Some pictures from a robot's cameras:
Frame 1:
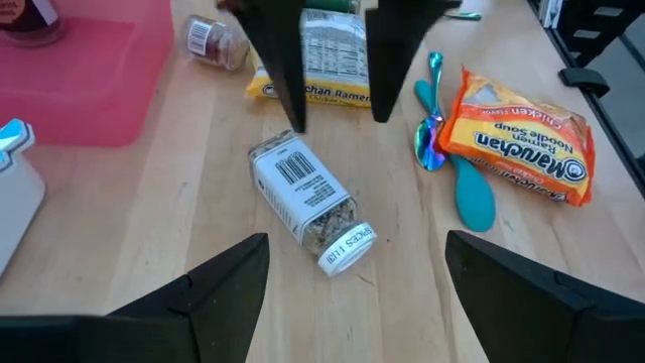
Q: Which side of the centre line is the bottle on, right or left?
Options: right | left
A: left
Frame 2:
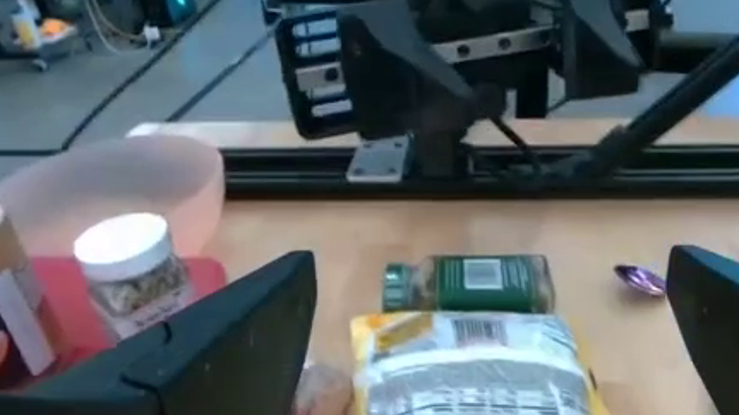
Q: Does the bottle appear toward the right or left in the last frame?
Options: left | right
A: right
